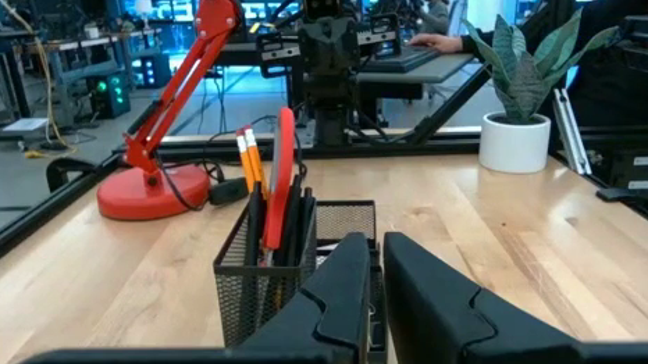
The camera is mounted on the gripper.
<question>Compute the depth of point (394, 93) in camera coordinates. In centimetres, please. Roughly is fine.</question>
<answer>117</answer>
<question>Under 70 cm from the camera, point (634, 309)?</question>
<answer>yes</answer>
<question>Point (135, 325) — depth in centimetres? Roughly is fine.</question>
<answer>37</answer>
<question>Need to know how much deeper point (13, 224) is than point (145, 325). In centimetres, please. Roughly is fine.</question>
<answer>16</answer>
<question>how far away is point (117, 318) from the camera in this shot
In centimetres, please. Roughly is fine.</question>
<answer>38</answer>
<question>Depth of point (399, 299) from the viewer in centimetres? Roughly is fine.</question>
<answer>9</answer>
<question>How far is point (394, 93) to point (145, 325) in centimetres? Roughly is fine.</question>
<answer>94</answer>
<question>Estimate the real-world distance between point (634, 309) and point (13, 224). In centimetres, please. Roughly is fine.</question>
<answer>64</answer>
